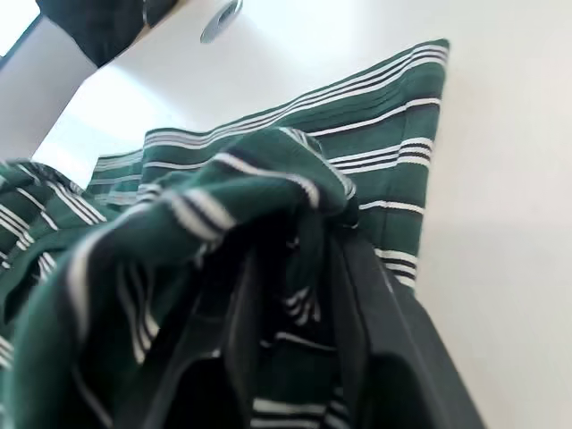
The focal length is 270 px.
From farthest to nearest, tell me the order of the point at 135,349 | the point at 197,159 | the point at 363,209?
the point at 197,159, the point at 363,209, the point at 135,349

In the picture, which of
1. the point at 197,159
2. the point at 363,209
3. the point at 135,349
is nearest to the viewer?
the point at 135,349

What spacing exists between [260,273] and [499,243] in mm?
72

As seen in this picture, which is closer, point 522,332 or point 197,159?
point 522,332

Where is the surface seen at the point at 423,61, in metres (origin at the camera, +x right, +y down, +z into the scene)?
(0.060, -0.073, 0.119)

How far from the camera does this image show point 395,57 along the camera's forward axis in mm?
132

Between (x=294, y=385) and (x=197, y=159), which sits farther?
(x=197, y=159)

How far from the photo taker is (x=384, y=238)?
0.09 meters

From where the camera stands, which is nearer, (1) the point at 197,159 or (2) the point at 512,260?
(2) the point at 512,260

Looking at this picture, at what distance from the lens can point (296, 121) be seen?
5.96 inches

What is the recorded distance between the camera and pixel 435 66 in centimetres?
11.6

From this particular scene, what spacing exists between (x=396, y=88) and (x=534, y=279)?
0.09 m

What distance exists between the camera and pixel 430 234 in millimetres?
88

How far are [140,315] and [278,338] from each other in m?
0.04

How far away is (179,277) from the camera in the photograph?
6.7 cm

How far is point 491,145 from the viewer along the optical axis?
3.70 inches

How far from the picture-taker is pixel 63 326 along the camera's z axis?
60 mm

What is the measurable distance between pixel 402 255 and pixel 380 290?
1.20 inches

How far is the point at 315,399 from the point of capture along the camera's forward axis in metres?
0.08

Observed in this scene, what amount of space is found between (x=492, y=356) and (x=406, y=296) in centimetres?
3.5

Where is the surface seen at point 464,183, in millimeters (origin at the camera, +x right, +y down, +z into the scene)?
(60, -14, 91)

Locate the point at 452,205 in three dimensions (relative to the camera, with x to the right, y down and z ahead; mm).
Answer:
(55, -7, 89)
